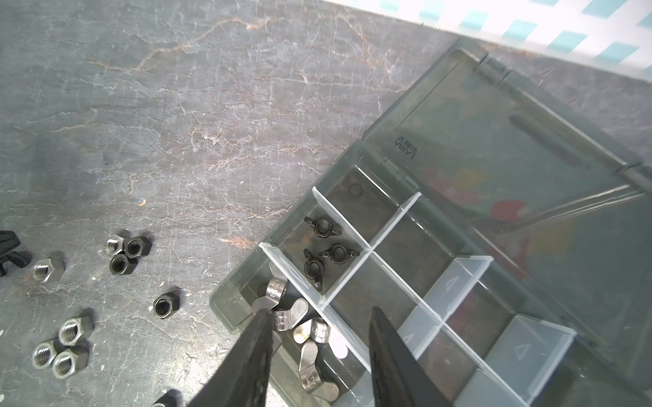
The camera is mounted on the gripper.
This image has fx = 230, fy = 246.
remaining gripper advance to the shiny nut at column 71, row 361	7.0 centimeters
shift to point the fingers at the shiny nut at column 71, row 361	24.9 centimeters to the left / 15.0 centimeters down
